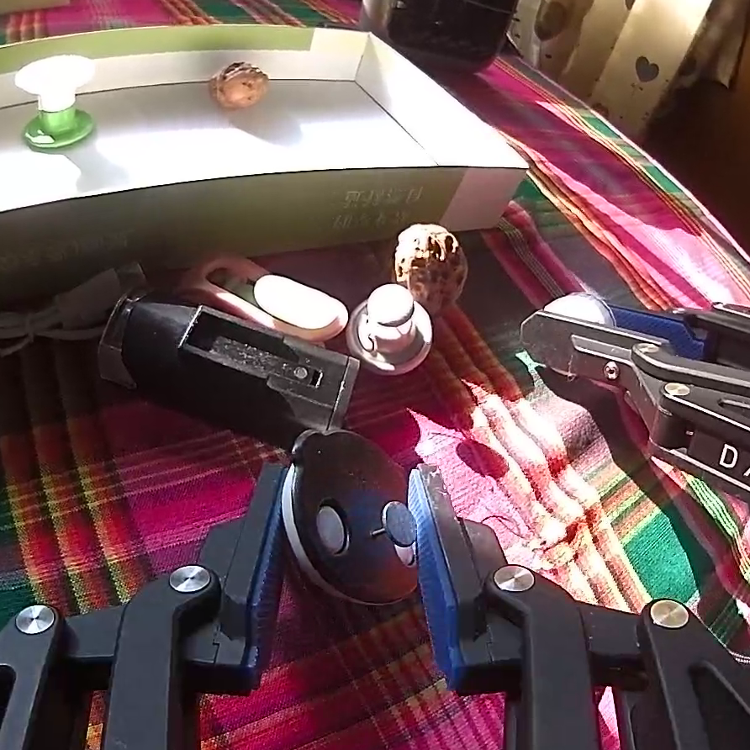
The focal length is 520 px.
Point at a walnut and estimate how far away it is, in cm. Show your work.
Position in the image: (431, 264)
Opposite edges: (400, 234), (460, 292)
Size in the image = √((460 − 400)² + (292 − 234)²) = 83 px
True size ≈ 2.7 cm
Depth = focal length × true size / size in the image = 520 × 2.7 / 83 = 16.9 cm
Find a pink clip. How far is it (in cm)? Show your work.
Position in the image: (287, 305)
Opposite edges: (193, 268), (343, 328)
Size in the image = √((343 − 193)² + (328 − 268)²) = 162 px
True size ≈ 4.6 cm
Depth = focal length × true size / size in the image = 520 × 4.6 / 162 = 14.8 cm
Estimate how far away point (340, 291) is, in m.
0.179
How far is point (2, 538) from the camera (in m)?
0.100
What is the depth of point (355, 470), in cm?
11.4
